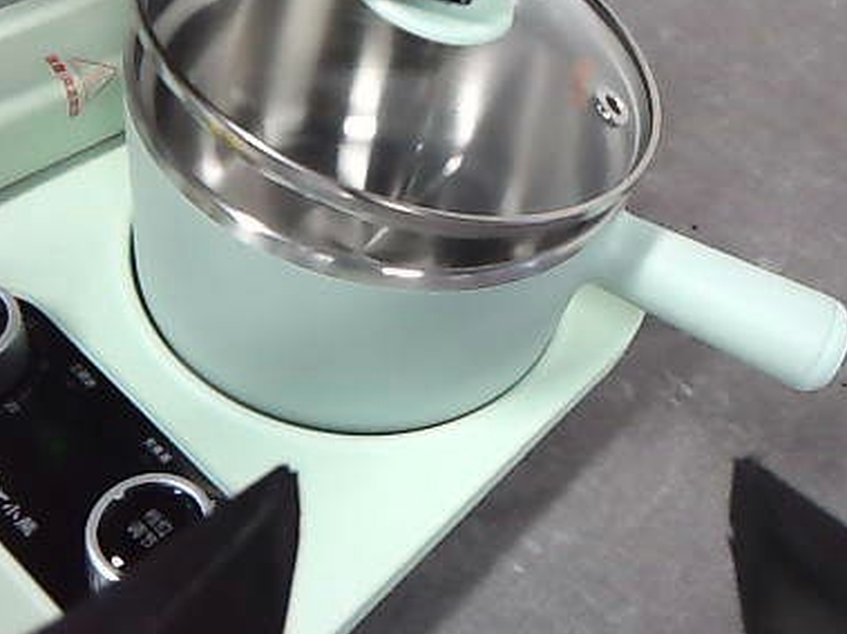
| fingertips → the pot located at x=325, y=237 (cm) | 14.3 |
